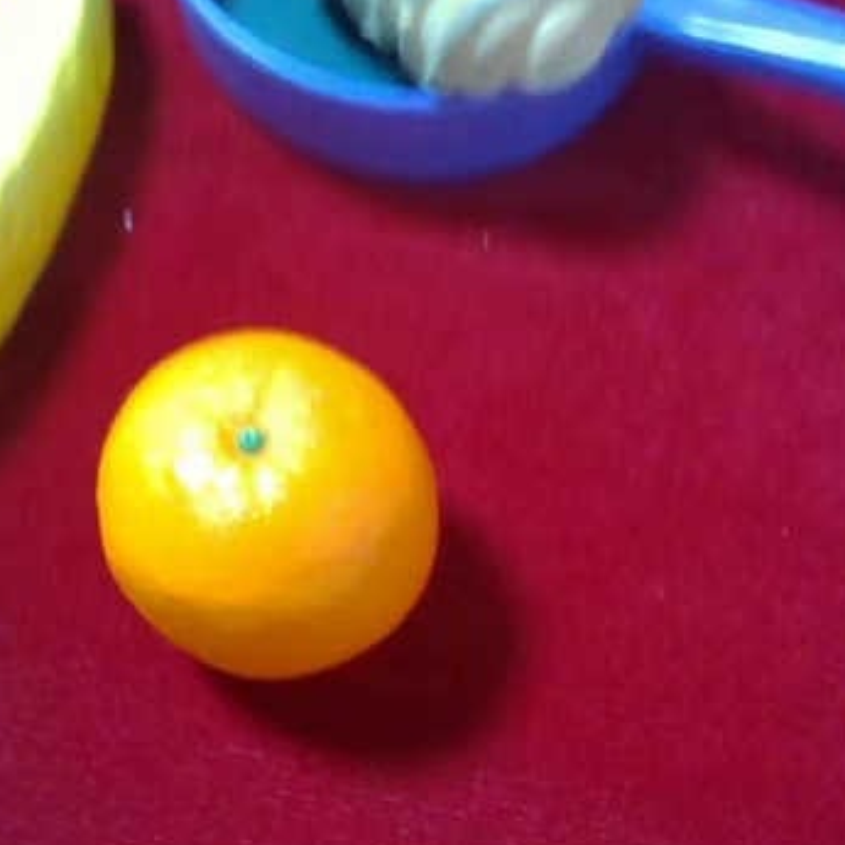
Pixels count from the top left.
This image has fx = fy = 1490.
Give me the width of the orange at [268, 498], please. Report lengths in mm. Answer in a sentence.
For the orange at [268, 498], the width is 78 millimetres.
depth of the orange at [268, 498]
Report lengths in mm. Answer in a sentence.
In camera coordinates, the orange at [268, 498] has a depth of 305 millimetres.
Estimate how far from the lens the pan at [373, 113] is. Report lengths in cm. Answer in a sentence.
Measured from the camera, the pan at [373, 113] is 37.7 centimetres away.
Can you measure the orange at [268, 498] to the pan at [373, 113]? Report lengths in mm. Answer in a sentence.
The vector from the orange at [268, 498] to the pan at [373, 113] has a length of 125 millimetres.
